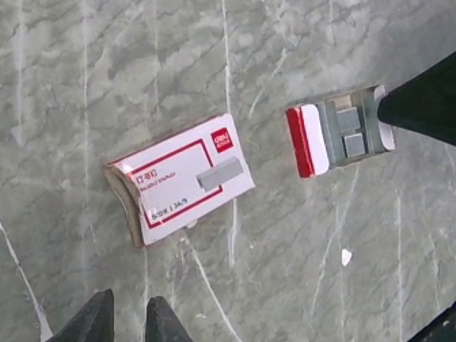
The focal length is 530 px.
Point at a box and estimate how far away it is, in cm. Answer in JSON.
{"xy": [181, 178], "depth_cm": 24.0}
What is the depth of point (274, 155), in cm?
28.1
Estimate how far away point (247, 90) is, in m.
0.271
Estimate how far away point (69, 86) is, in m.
0.227
